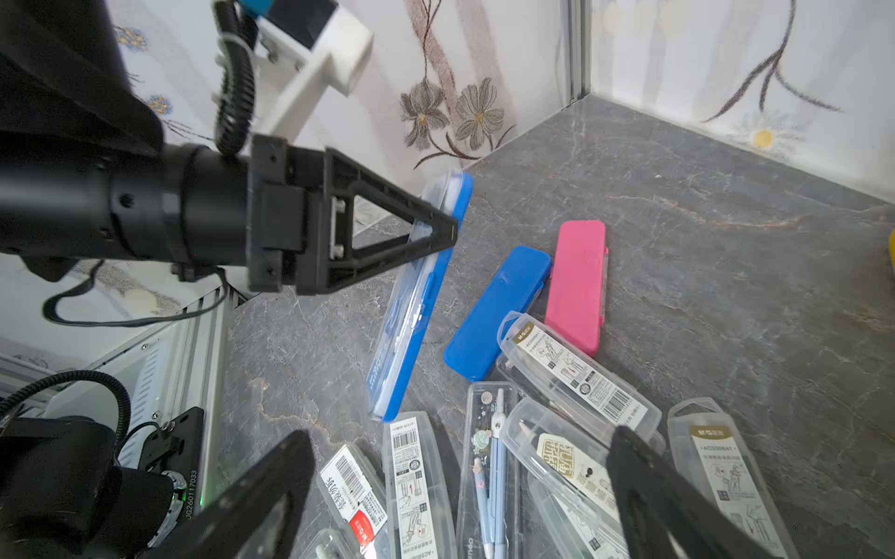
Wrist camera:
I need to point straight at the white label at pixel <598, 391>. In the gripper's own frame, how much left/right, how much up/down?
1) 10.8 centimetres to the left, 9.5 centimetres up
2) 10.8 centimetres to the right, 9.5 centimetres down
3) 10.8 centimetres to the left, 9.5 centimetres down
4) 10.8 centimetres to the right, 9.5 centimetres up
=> 2) 10.8 centimetres to the right, 9.5 centimetres down
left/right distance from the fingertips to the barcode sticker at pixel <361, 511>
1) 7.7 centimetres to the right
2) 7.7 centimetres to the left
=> 2) 7.7 centimetres to the left
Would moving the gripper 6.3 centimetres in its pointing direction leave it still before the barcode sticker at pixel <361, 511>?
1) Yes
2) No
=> 1) Yes
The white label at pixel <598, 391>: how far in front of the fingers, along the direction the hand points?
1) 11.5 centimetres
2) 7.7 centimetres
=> 1) 11.5 centimetres
